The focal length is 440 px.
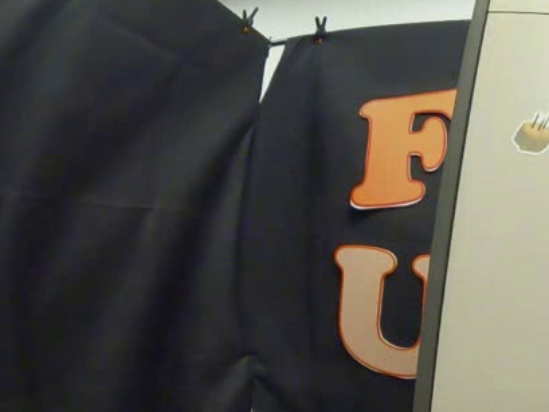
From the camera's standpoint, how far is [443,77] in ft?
3.068

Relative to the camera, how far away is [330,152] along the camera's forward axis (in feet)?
3.469

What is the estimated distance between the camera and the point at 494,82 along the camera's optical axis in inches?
15.04

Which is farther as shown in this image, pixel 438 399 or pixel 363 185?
pixel 363 185

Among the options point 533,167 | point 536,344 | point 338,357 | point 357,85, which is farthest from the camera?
point 357,85

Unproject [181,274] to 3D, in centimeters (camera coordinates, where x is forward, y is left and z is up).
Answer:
(95.4, 21.8, -15.9)

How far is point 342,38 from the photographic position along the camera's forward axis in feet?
3.849

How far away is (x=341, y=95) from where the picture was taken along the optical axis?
1.090 metres

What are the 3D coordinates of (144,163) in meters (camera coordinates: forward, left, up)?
(0.893, 0.289, 0.105)

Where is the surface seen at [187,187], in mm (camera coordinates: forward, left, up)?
(975, 204, 50)

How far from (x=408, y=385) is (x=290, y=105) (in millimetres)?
851

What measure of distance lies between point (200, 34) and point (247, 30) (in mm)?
196

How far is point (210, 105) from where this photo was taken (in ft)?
3.438

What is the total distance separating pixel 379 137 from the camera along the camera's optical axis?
38.64 inches

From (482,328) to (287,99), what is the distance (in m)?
0.960

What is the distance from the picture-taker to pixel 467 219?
1.194ft

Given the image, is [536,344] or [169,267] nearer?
[536,344]

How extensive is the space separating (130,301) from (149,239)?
0.144m

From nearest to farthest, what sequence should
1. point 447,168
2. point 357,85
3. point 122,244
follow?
point 447,168 < point 122,244 < point 357,85

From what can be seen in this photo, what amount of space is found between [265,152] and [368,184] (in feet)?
1.026

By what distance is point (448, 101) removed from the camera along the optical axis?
896 millimetres

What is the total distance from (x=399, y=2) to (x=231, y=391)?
50.11 inches

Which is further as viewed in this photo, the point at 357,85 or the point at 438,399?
the point at 357,85
